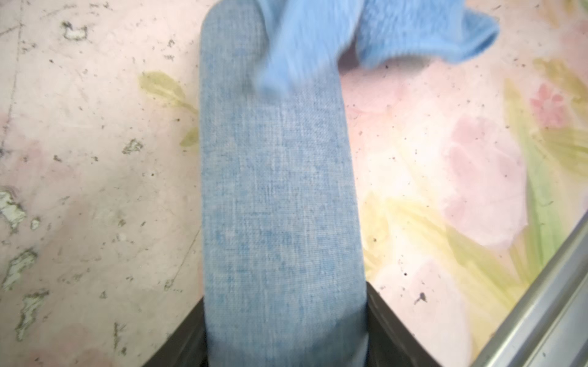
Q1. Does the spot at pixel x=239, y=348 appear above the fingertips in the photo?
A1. No.

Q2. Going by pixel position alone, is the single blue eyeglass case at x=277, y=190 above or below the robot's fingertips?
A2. The single blue eyeglass case at x=277, y=190 appears above the robot's fingertips in the camera image.

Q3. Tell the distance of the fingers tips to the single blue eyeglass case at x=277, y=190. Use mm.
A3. Distance is 53 mm.

